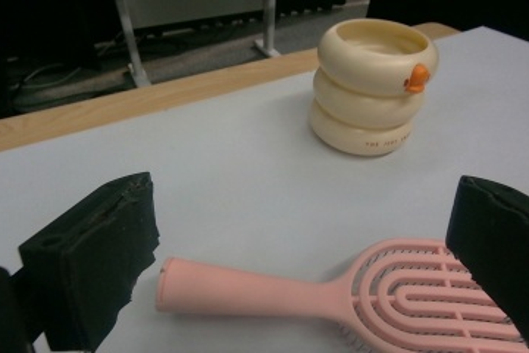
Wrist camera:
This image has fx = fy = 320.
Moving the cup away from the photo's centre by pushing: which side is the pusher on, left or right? left
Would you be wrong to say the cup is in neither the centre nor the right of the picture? yes
